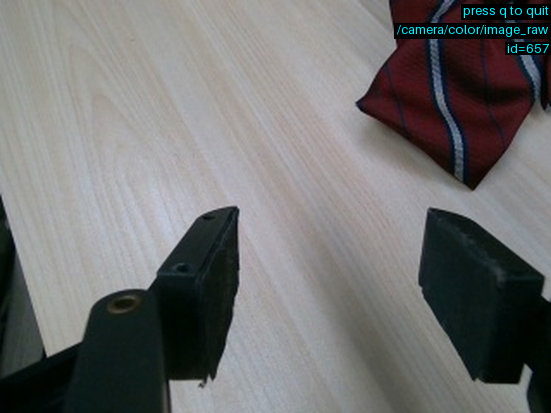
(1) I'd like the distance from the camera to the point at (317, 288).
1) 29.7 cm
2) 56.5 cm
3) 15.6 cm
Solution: 3
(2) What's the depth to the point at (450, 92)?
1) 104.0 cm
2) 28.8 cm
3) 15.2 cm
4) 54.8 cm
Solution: 3
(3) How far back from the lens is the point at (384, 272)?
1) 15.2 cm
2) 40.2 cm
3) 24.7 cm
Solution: 1
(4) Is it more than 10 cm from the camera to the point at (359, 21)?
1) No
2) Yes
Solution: 2
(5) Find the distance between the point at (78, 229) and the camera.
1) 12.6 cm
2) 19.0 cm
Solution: 2
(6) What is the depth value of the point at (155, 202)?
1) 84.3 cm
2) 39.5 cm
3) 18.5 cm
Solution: 3
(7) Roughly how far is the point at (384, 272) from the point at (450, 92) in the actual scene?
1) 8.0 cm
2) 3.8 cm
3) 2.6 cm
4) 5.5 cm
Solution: 1
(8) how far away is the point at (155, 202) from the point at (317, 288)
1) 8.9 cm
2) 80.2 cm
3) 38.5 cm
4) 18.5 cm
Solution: 1
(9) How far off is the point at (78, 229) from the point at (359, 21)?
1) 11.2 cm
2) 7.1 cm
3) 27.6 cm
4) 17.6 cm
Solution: 4
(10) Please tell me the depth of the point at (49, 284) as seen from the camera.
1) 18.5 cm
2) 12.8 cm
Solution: 1
